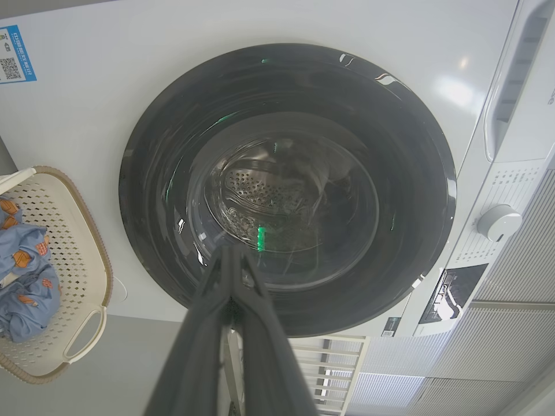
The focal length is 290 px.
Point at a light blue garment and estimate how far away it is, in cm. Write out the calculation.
Pixel: (14, 314)
Edge pixels: (7, 286), (37, 334)
Size in pixels = √((37 - 7)² + (334 - 286)²) = 57 px
True size ≈ 8.6 cm
Depth = focal length · true size / size in pixels = 290 · 8.6 / 57 = 43.8 cm
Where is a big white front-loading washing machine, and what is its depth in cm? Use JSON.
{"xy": [325, 132], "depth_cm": 36.3}
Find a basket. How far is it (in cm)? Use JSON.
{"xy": [37, 186], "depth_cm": 42.9}
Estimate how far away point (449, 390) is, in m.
1.993
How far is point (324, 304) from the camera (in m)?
0.487
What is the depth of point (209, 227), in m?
0.507
